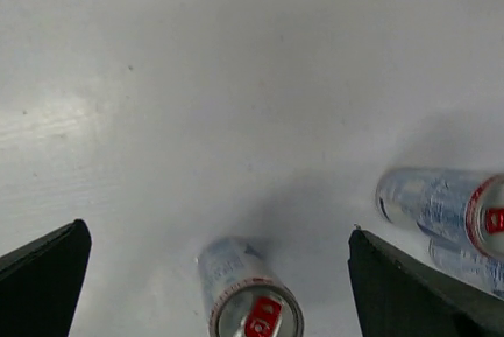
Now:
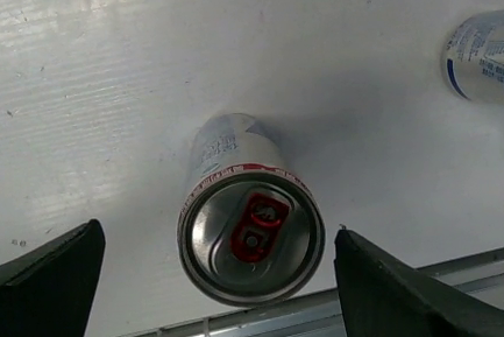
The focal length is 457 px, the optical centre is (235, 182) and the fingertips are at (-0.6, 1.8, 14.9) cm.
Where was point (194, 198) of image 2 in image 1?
[222, 303]
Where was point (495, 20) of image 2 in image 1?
[406, 177]
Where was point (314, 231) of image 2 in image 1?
[297, 319]
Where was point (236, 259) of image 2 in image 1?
out of view
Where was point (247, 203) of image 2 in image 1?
[254, 303]
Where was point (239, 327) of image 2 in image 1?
out of view
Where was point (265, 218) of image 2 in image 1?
[267, 312]
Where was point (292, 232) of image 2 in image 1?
[284, 321]
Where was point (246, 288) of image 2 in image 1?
out of view
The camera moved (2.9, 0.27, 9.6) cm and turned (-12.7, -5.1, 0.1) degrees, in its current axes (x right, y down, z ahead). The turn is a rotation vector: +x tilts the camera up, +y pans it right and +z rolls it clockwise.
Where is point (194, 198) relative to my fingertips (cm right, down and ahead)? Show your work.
Match in image 1: (222, 303)
Lens distortion: small
With the camera's turn undone = (222, 303) rotated by (12.7, 5.1, -0.1) degrees = (263, 199)
Parallax in x = 263 − 194 = 69 px
Pixels from centre = 263 − 235 = 28 px
Depth = (focal length × move right − pixels from centre × move ahead) / parallax = (457 × 2.9 − 28 × 9.6) / 69 = (1325.3 − 268.8) / 69 = 1056.5 / 69 = 15.3 cm
Right of the camera = (x − centre x) × depth / focal length = (194 − 235) × 15.3 / 457 = -1.4 cm
Down from the camera = (y − centre y) × depth / focal length = (198 − 182) × 15.3 / 457 = 0.5 cm
From the fingertips = (right, down, depth) − fingertips = (-1.4, 0.5, 15.3) − (-0.6, 1.8, 14.9) = (-0.8, -1.3, 0.4) cm
Is that point where the fingertips would close? maybe
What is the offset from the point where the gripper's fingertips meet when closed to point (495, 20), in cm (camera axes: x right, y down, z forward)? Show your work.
Match in image 1: (406, 177)
Lens distortion: small
With the camera's turn undone = (406, 177) rotated by (12.7, 5.1, -0.1) degrees = (460, 71)
Parallax in y = 71 − 20 = 51 px
Pixels from centre = 71 − 182 = -111 px
Depth = (focal length × move down − pixels from centre × move ahead) / parallax = (457 × 0.27 − (-111) × 9.6) / 51 = (123.39 − (-1065.6)) / 51 = 1188.99 / 51 = 23.3 cm
Right of the camera ≈ 13.4 cm
Down from the camera ≈ -8.4 cm
From the fingertips = (right, down, depth) − fingertips = (13.4, -8.4, 23.3) − (-0.6, 1.8, 14.9) = (14.0, -10.2, 8.4) cm
Is that point where the fingertips would close? no
